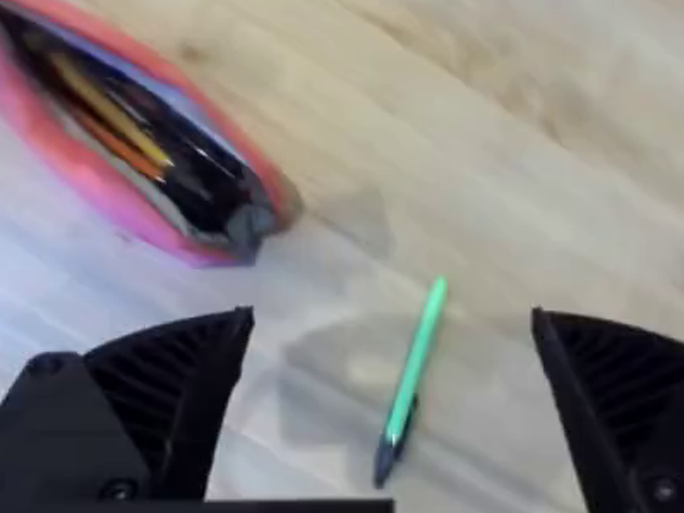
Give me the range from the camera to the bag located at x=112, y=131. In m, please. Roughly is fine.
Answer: 0.39 m
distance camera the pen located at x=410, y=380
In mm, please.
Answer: 410 mm
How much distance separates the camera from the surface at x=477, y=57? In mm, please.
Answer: 434 mm
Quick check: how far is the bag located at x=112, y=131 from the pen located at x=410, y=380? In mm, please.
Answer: 243 mm
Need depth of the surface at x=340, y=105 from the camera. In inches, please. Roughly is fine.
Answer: 17 in
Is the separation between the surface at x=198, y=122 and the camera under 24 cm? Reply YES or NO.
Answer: NO
